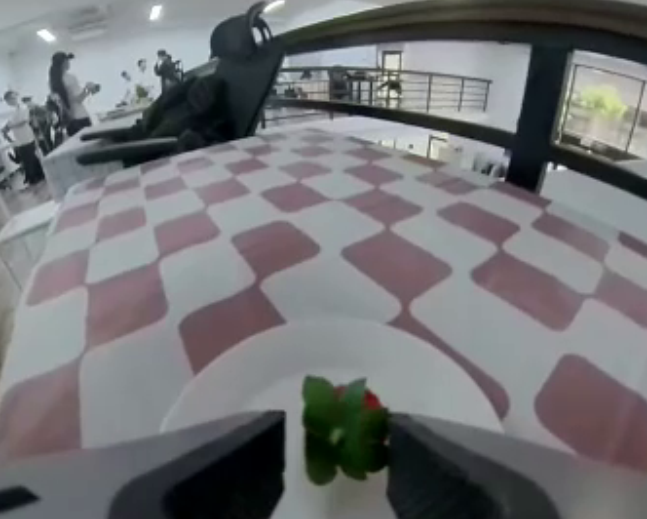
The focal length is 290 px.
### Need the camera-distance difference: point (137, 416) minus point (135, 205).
roughly -9.4 in

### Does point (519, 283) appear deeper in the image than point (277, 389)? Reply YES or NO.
YES

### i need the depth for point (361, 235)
roughly 10.7 in

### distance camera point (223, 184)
roughly 16.1 in

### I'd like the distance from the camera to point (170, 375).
roughly 6.0 in

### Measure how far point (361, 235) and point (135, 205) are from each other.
roughly 12.5 in

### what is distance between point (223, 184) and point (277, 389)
roughly 13.5 in

